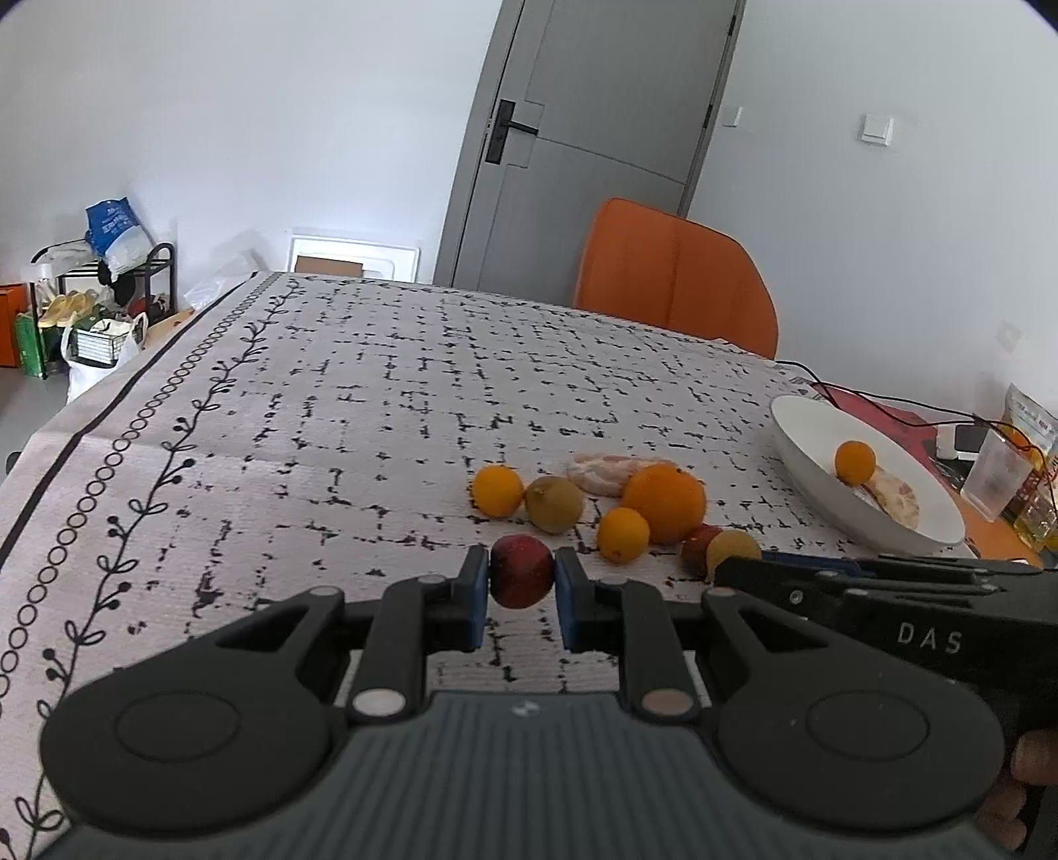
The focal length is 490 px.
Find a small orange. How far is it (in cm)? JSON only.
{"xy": [497, 489], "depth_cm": 22.1}
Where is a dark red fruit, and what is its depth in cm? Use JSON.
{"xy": [522, 570], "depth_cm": 13.8}
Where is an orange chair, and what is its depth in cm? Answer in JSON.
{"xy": [671, 278], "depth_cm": 86.7}
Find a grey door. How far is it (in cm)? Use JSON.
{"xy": [588, 139], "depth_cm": 147.6}
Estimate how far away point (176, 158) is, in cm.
117.7
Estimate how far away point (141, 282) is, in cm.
125.9
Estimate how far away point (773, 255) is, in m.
1.252
